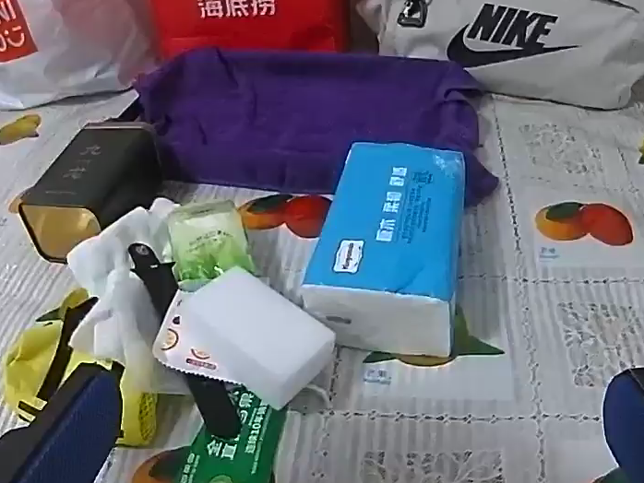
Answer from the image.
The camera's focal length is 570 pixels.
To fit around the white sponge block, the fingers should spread 5.7 cm.
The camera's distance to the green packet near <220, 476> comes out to 28.0 cm.
